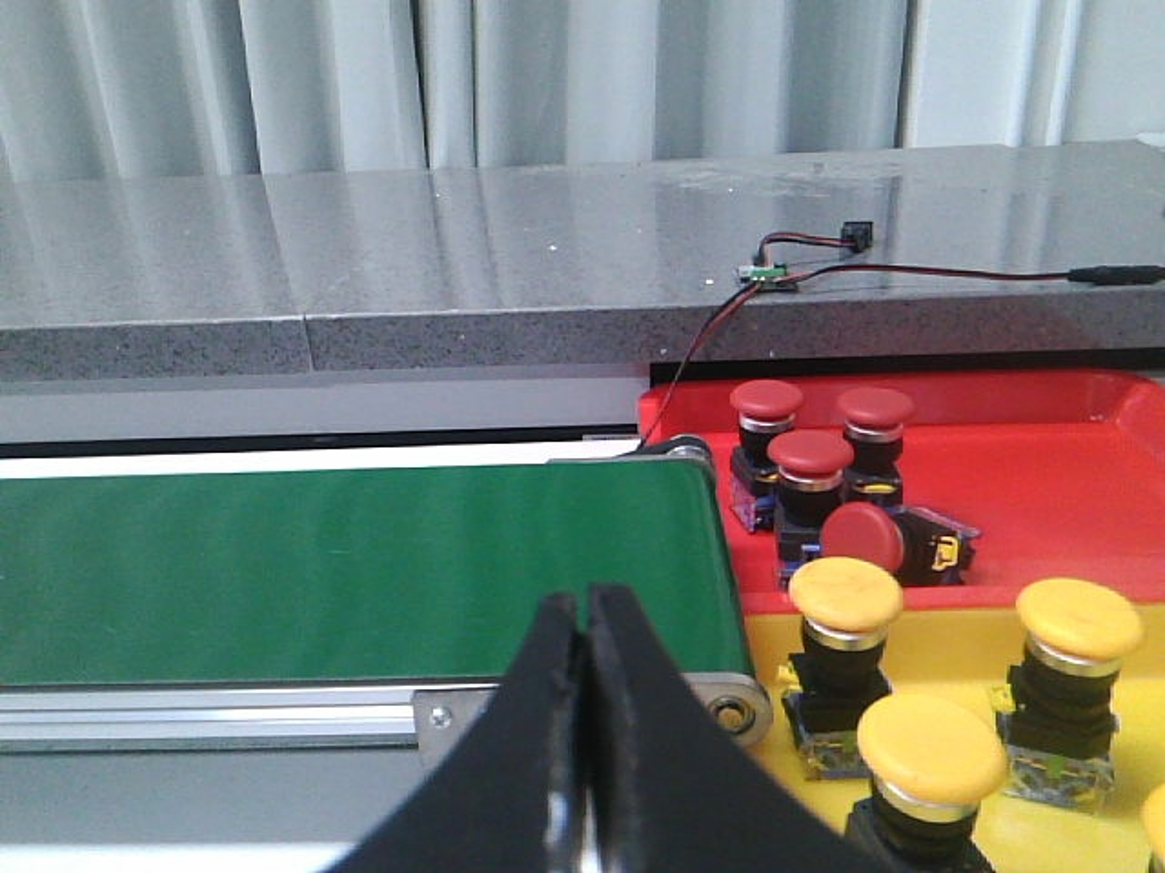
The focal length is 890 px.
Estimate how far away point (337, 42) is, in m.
1.113
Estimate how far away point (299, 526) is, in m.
0.385
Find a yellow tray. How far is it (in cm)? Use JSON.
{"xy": [949, 653], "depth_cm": 37.6}
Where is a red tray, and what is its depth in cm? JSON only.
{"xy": [1045, 459], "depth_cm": 55.3}
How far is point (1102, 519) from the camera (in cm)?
48.8
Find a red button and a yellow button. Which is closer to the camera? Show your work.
Red button: pixel (856, 531), depth ≈ 39.5 cm
Yellow button: pixel (850, 595), depth ≈ 30.8 cm
Compare the depths: 30.8 < 39.5
Closer to the camera: yellow button
